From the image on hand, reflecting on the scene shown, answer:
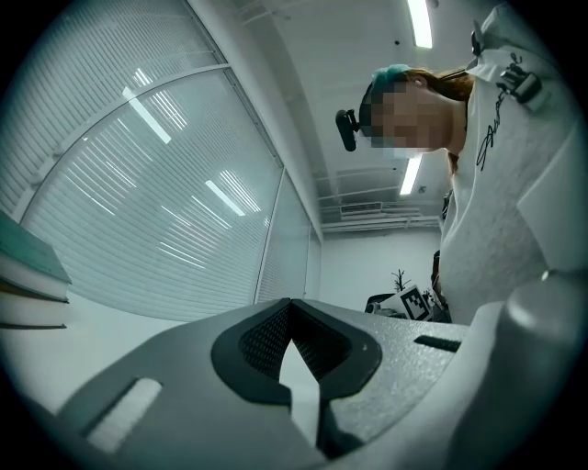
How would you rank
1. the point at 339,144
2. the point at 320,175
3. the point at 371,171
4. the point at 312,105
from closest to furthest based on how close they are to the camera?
1. the point at 312,105
2. the point at 339,144
3. the point at 371,171
4. the point at 320,175

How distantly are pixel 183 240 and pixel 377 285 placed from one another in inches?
130.13

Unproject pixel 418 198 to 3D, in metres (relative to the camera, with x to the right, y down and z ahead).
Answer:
(3.142, -0.721, 2.694)

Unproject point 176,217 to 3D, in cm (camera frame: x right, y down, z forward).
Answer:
(-46.0, -4.2, 45.8)

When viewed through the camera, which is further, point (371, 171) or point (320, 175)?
point (320, 175)

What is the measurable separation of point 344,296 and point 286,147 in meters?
2.978

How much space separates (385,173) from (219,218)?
3.173 metres

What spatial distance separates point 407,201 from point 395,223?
700 mm

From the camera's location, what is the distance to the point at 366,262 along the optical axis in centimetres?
295.1

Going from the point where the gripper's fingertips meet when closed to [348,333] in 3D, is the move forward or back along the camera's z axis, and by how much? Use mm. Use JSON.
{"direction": "back", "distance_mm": 54}

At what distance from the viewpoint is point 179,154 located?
45.8cm

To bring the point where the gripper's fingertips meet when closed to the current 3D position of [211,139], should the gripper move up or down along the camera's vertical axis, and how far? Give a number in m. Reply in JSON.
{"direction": "up", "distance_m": 0.543}

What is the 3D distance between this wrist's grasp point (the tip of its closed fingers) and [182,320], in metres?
0.618

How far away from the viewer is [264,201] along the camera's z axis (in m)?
1.103

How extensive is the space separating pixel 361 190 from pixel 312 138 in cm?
164.9

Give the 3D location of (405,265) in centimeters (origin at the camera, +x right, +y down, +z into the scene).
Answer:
(254.0, 85.5, 252.7)

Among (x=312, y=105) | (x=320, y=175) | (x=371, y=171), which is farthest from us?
(x=320, y=175)

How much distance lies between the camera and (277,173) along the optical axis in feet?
4.607

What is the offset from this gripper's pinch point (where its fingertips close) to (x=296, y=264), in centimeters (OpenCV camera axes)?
(4.3, 39.4, 151.6)

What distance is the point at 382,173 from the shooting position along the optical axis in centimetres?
249.6

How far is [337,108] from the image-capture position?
1.659 m

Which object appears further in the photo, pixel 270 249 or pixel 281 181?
pixel 281 181

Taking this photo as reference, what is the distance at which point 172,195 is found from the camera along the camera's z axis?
0.440m

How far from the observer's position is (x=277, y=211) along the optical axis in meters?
1.296

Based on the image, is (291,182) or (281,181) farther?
(291,182)

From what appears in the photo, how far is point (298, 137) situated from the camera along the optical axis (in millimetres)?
2178

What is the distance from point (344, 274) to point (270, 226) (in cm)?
253.5
